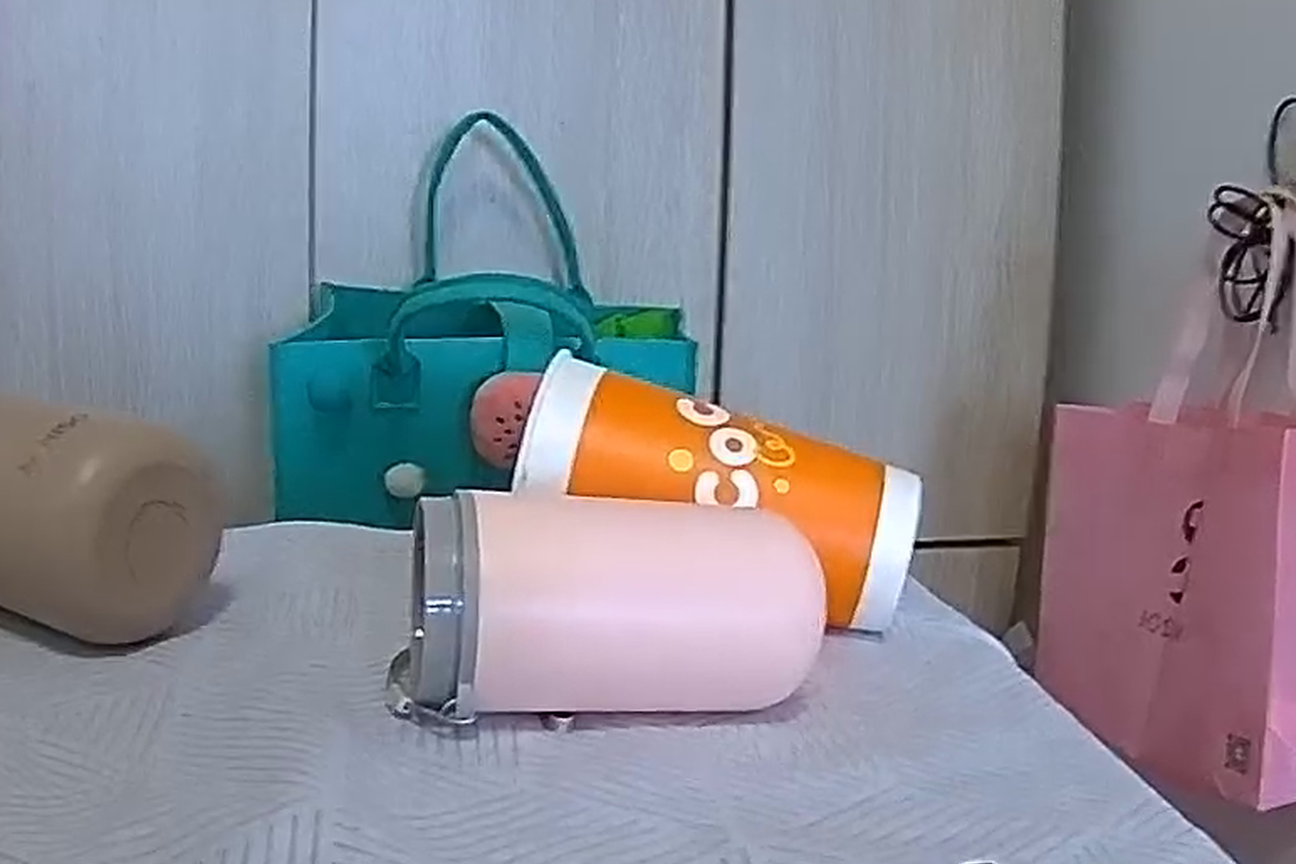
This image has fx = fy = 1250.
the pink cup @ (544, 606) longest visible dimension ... 0.11 m.
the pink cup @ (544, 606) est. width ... 0.06 m.
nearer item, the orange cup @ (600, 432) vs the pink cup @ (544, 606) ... The pink cup.
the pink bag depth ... 0.82 m.
